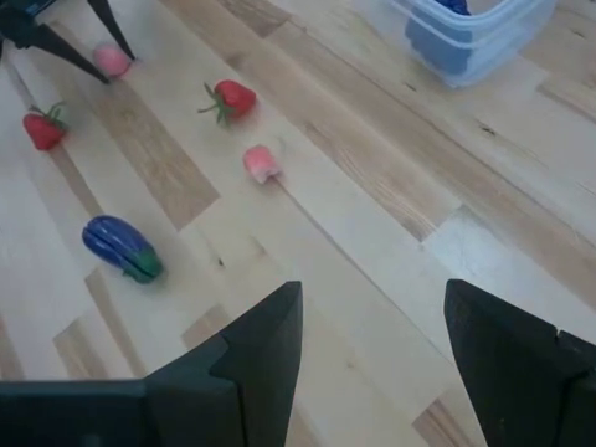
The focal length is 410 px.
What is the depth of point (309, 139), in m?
0.344
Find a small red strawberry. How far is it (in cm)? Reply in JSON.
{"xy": [44, 126], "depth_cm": 38.6}
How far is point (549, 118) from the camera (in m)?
0.306
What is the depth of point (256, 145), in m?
0.327
